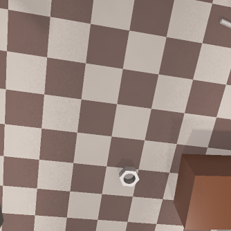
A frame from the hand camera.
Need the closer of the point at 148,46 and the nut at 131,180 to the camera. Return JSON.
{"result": "point at 148,46"}
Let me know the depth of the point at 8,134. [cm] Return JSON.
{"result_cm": 19.9}
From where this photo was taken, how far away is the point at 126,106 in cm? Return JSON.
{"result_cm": 19.8}
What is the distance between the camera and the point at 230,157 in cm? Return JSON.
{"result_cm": 21.3}
